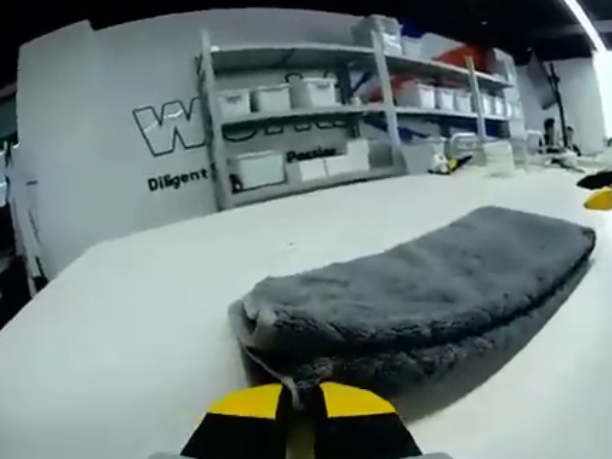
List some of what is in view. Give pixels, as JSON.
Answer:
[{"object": "towel", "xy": [420, 302]}]

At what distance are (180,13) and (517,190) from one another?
9.842 ft

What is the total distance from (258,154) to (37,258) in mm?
1934

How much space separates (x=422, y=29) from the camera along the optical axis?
132.76 inches

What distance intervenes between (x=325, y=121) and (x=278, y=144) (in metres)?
0.569

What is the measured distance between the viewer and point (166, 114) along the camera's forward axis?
2282mm

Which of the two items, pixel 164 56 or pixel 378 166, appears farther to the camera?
pixel 378 166

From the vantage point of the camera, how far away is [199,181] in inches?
97.98

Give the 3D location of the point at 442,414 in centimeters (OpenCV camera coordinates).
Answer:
(6.8, 8.8, 11.6)

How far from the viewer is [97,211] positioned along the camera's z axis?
209.3cm

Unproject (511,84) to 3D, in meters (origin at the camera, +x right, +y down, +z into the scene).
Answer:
(3.225, -2.342, 3.550)

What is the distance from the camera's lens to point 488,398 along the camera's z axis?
4.56 inches

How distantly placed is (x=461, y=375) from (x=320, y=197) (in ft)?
2.639

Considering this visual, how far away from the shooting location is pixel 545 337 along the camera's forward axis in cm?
14.4

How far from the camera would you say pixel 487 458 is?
3.25 inches

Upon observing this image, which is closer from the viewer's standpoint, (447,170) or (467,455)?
(467,455)

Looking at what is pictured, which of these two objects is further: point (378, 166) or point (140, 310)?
point (378, 166)

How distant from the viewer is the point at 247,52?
6.573 ft
